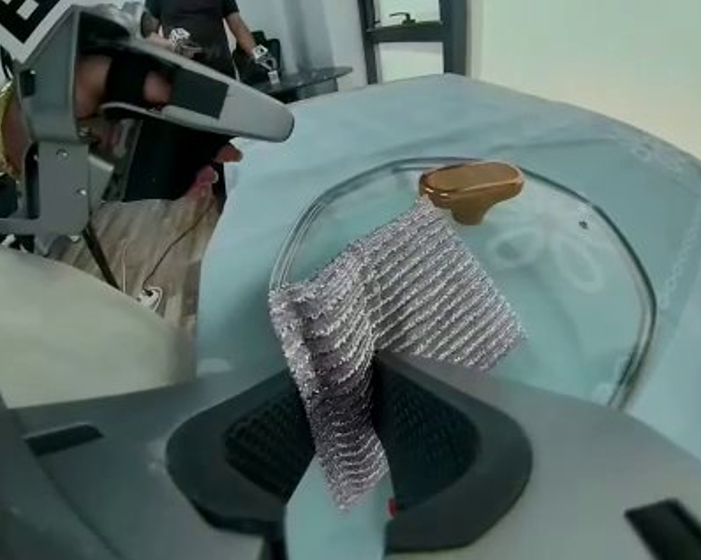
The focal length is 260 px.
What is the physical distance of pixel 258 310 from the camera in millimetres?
200

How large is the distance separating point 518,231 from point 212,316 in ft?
0.887

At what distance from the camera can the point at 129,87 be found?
0.270ft

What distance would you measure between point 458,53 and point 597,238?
1.241 metres

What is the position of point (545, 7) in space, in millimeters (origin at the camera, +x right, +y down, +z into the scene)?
(692, -887, 481)

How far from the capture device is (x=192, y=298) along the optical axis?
48.57 inches

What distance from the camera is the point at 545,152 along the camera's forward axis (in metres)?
0.294

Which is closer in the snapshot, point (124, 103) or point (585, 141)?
point (124, 103)

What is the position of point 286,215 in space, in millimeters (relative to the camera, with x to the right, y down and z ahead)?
(-69, -67, 273)

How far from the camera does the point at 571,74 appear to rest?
1.879 ft

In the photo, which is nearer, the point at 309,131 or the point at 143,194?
the point at 143,194

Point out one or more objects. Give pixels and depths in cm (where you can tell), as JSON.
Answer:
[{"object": "silvery mesh scrub cloth", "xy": [405, 286]}, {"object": "knob", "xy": [472, 189], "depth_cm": 14.8}, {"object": "glass", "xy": [582, 268]}]

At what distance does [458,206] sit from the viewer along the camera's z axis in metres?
0.158

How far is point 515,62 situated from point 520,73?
0.169 ft

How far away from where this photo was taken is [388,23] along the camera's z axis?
1224 mm

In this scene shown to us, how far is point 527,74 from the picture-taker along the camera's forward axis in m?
0.723

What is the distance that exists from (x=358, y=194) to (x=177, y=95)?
0.211 m

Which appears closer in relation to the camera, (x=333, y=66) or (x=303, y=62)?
(x=333, y=66)
